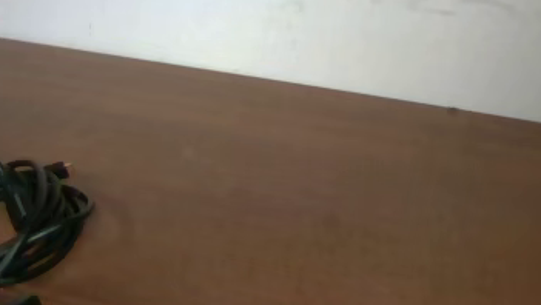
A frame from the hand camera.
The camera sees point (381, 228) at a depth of 39.6 centimetres.
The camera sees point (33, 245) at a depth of 33.1 centimetres.
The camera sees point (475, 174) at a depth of 47.8 centimetres.
